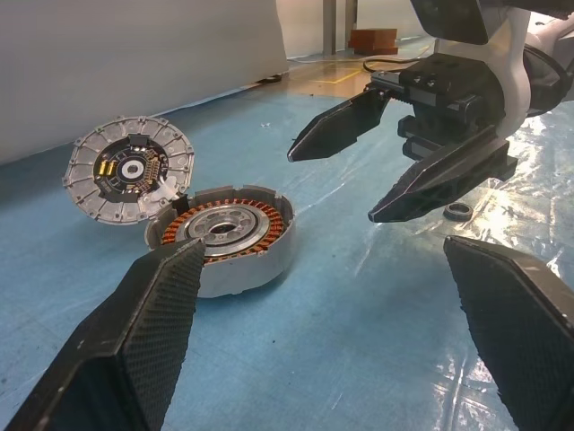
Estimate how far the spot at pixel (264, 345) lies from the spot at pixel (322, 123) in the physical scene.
Best guess: 12.7 cm.
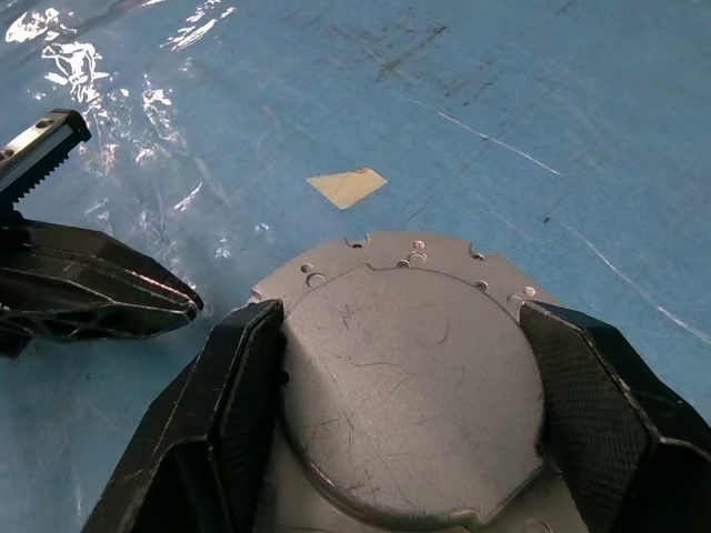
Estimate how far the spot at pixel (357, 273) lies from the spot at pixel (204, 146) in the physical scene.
Best guess: 16.7 cm.
